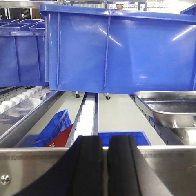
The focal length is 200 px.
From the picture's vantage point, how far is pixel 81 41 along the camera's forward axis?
1.352ft

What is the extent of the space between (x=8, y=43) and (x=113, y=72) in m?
0.366

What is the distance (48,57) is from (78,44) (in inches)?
2.66

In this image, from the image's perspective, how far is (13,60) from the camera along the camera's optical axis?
63.3 centimetres

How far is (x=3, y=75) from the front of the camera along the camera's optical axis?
2.137 ft

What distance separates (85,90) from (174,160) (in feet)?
0.936

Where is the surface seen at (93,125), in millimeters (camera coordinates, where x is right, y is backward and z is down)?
(-7, -322, 43)

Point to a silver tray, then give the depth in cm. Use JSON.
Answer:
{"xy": [189, 108], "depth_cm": 37.9}

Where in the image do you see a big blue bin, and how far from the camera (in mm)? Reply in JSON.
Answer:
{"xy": [139, 49], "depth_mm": 421}

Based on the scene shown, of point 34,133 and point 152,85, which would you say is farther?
point 152,85

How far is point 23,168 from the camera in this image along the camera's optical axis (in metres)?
0.186

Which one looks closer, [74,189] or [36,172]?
[74,189]

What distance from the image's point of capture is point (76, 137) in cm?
26.8

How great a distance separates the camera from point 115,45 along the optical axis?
0.416 meters

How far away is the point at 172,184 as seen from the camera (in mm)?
191

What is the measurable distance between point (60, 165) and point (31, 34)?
1.949 feet

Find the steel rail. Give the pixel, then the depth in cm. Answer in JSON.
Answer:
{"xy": [189, 171], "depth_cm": 19.0}

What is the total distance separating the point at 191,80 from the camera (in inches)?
17.55

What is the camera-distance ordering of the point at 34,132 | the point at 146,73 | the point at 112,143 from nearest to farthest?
the point at 112,143
the point at 34,132
the point at 146,73

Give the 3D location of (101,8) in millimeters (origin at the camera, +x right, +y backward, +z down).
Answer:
(6, -388, -173)
